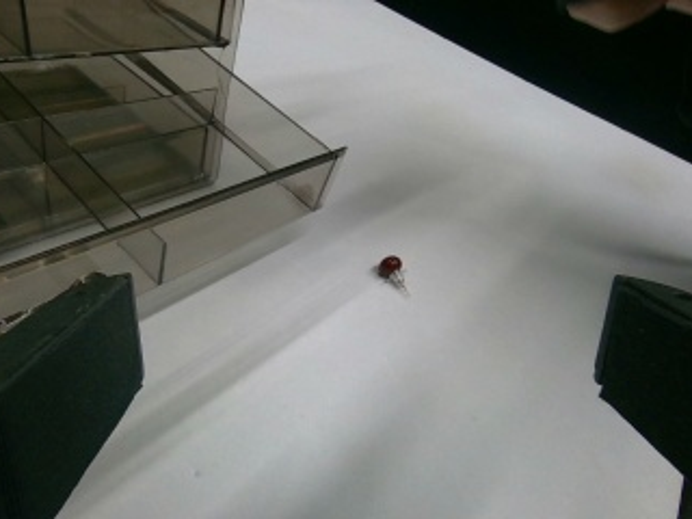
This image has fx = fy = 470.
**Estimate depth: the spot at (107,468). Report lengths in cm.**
about 13.0 centimetres

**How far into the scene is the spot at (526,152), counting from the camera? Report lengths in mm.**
about 407 millimetres

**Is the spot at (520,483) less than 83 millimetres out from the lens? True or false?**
false

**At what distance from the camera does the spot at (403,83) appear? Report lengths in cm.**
about 44.0 centimetres

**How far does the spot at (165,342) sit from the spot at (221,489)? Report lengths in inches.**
about 2.2 inches

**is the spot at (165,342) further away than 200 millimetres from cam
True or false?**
false

